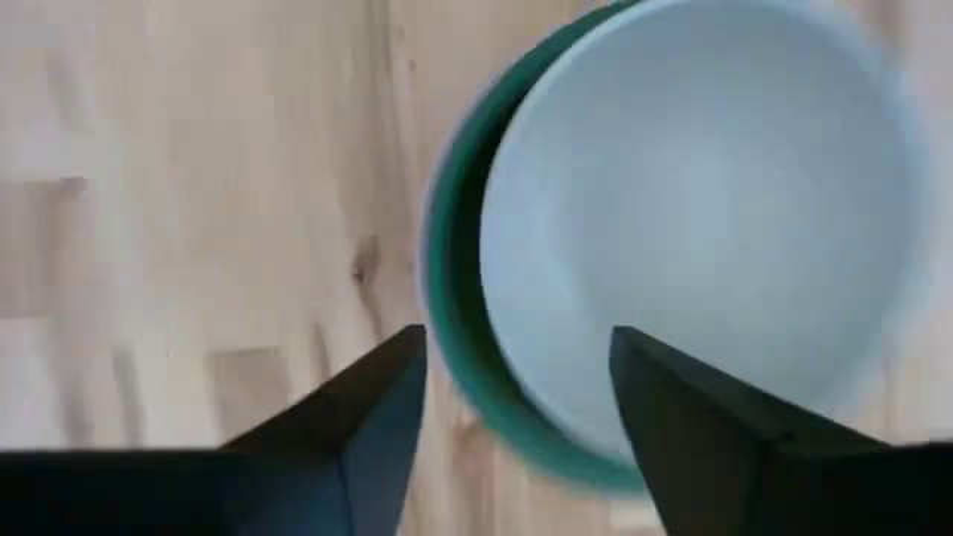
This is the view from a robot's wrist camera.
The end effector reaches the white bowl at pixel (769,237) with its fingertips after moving 10 centimetres to the right, 0 centimetres up and 8 centimetres forward.
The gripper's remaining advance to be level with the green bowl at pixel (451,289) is 6 centimetres.
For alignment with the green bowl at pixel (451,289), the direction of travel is left.
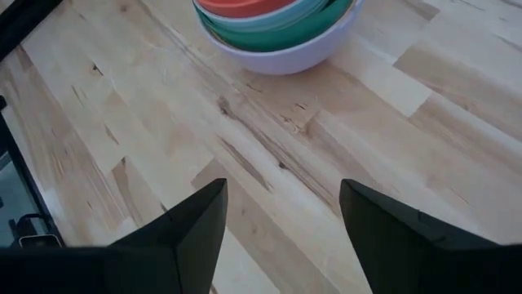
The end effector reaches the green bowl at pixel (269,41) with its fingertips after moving 0 centimetres to the left, 6 centimetres up and 16 centimetres forward.
